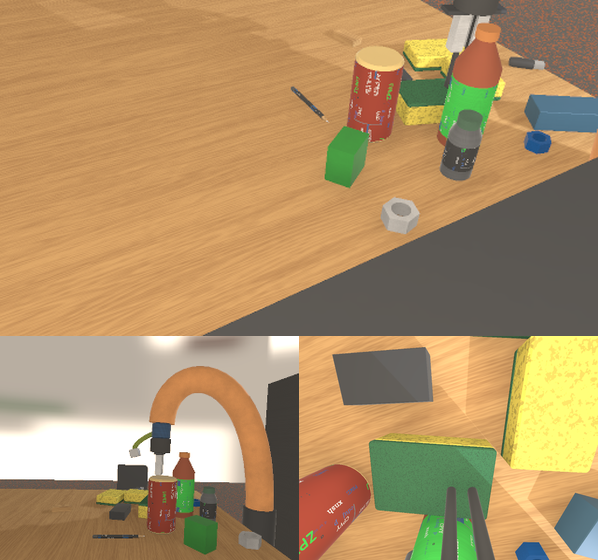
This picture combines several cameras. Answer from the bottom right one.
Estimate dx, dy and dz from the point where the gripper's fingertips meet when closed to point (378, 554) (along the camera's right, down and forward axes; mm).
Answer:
(-109, 113, 87)

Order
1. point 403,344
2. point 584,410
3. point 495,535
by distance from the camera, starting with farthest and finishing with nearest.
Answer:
1. point 495,535
2. point 403,344
3. point 584,410

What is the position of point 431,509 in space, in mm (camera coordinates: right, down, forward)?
(-16, 56, 135)

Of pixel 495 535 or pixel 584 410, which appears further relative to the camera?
pixel 495 535

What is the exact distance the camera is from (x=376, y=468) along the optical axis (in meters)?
0.13

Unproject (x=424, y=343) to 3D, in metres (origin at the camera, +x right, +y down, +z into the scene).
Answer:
(-0.022, -0.093, 0.133)

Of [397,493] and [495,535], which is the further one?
[495,535]

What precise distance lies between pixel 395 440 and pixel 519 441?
0.10m

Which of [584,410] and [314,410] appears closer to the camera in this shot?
[584,410]

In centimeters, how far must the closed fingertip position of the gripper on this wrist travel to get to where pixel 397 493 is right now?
5.8

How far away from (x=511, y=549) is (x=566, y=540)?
0.209ft

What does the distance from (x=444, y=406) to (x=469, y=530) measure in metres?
0.13

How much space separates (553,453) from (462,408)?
8.7 centimetres

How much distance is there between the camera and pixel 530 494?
167 millimetres

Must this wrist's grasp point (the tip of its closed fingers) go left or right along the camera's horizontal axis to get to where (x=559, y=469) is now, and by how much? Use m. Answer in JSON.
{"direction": "right", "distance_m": 0.081}

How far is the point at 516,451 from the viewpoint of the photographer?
0.12 m

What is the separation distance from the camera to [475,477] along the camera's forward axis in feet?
0.40

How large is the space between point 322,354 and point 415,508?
6.70 inches

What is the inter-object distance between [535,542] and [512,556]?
3.6 centimetres

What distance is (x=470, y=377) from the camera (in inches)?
5.42

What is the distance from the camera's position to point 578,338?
97 millimetres

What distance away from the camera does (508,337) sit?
0.12 meters

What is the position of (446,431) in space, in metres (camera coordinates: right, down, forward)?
(-0.003, -0.017, 0.153)

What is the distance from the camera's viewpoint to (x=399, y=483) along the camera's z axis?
13.0 centimetres

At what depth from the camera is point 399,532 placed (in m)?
0.19

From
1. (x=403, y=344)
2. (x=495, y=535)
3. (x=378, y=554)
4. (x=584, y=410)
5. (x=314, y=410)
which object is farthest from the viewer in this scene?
(x=378, y=554)

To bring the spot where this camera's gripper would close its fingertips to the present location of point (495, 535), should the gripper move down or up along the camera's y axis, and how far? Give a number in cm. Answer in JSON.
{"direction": "down", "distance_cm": 7.3}
